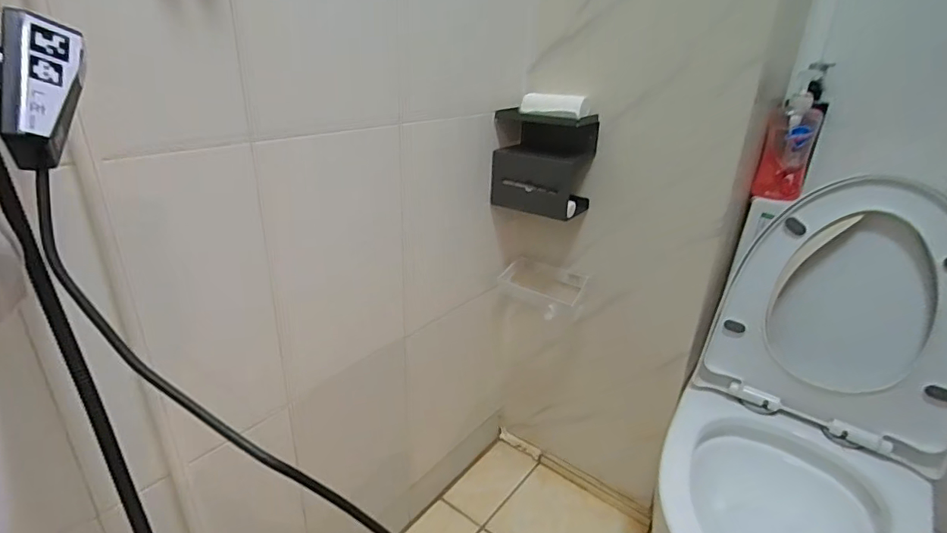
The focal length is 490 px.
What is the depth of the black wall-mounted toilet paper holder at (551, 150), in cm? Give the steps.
Opposite edges: (546, 94), (546, 218)
Physical size ~ 24.9 cm
Size in pixels = 218 - 94 = 124 px
Distance = focal length * physical size / size in pixels = 490 * 24.9 / 124 = 98.4 cm
